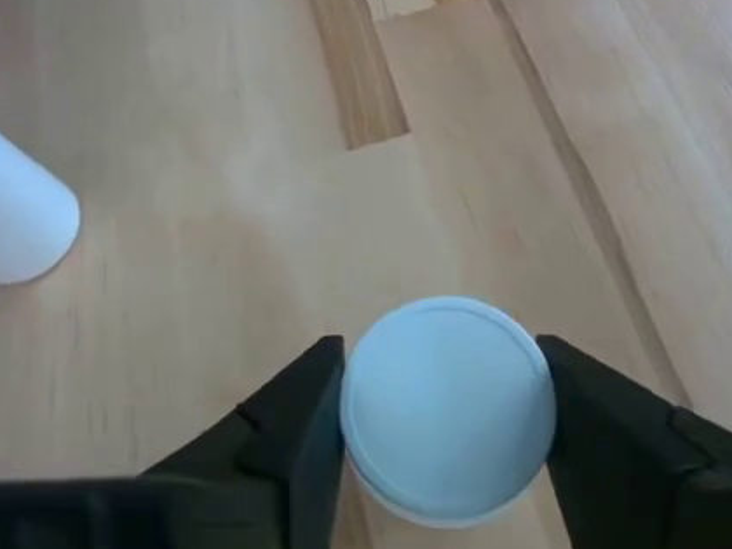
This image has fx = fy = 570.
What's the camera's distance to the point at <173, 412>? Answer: roughly 17.1 centimeters
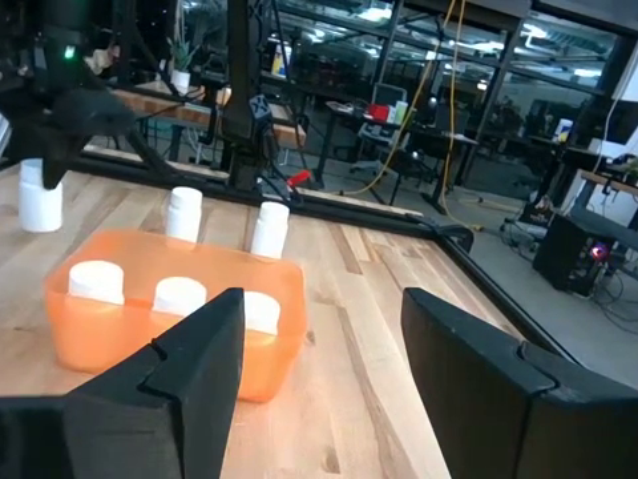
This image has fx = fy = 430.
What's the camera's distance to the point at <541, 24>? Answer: roughly 405.8 centimeters
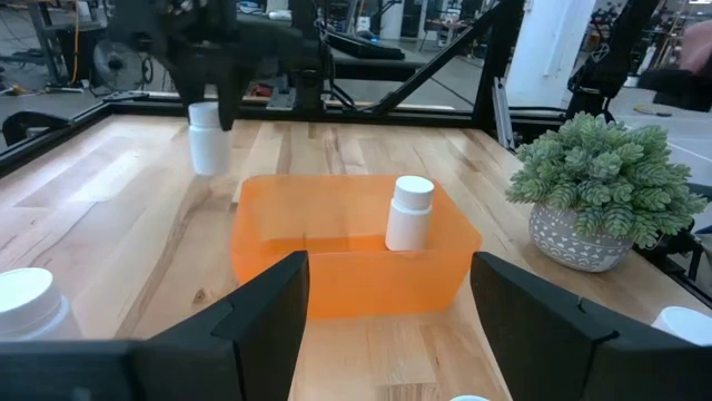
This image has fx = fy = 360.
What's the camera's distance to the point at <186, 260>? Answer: roughly 33.6 centimeters
